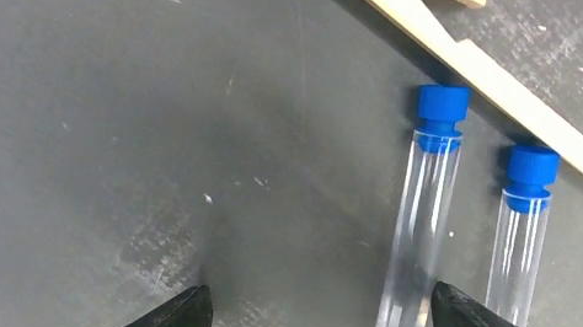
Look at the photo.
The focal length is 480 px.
Along the viewing direction, how far away is the blue cap at (442, 102) in metres? Leave out the unit. Answer: 0.123
need width of the blue cap at (442, 102)
Report lengths in metres. Leave out the unit. Answer: 0.012
What is the real-world size of the blue cap at (442, 102) at its longest in metres? Leave out the unit. Answer: 0.018
